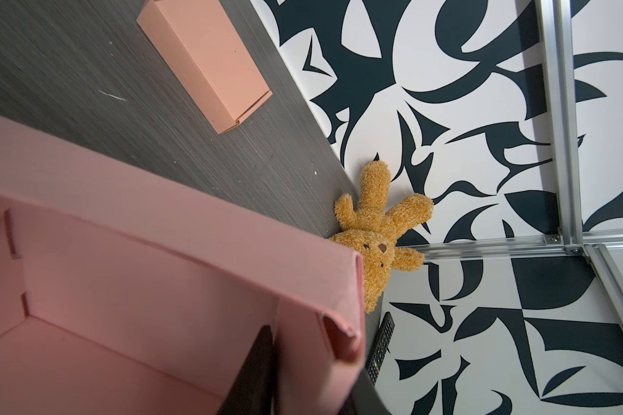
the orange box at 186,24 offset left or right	left: 13.3 cm
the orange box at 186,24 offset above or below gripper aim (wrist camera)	up: 12.3 cm
